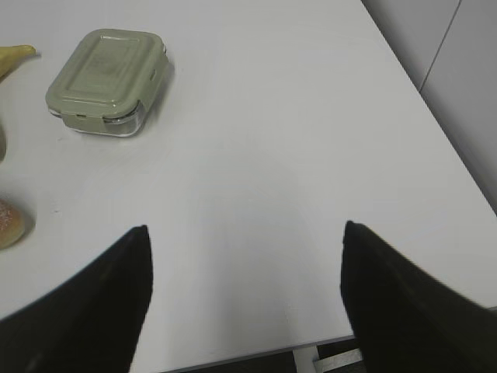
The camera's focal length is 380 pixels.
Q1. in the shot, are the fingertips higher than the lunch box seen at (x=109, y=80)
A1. No

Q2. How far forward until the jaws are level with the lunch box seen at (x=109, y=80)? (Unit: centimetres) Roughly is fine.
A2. About 32 centimeters

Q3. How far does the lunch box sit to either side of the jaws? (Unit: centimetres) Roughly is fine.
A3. 14 centimeters to the left

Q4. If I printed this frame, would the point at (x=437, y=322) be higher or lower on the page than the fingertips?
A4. Lower

